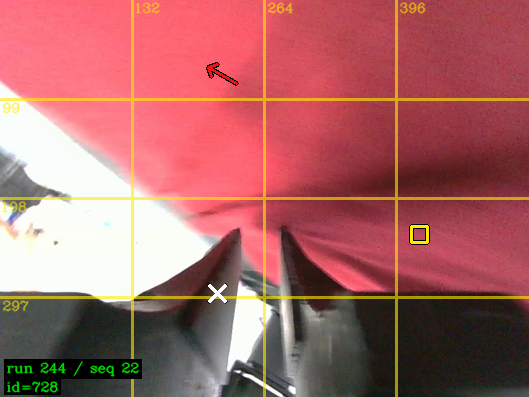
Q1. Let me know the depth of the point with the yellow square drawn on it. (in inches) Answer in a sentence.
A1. It's about 4 in away.

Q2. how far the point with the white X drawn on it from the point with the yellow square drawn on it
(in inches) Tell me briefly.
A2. Estimated: 3 in.

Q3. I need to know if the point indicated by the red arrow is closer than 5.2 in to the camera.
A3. Yes.

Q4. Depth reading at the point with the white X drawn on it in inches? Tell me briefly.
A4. Depth: 4 in.

